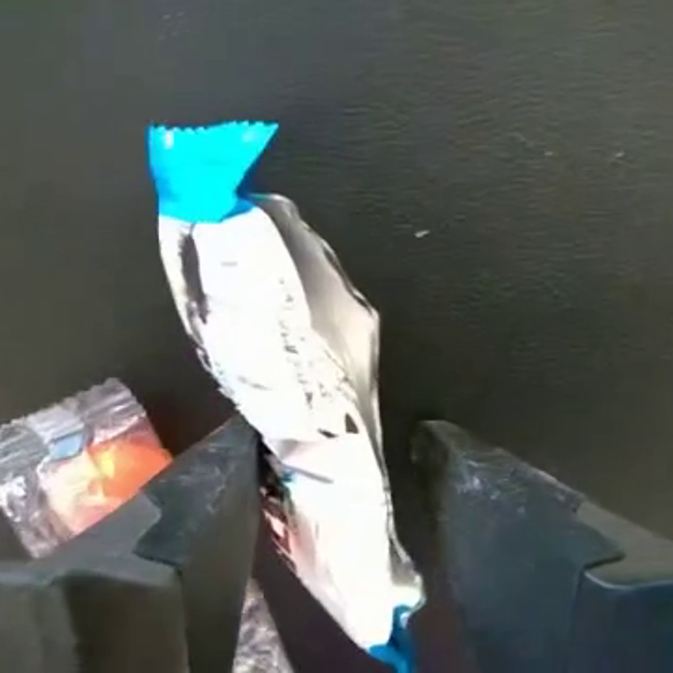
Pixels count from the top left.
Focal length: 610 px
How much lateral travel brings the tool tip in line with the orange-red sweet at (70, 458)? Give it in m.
0.047m left
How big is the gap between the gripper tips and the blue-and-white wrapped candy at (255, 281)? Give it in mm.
43mm
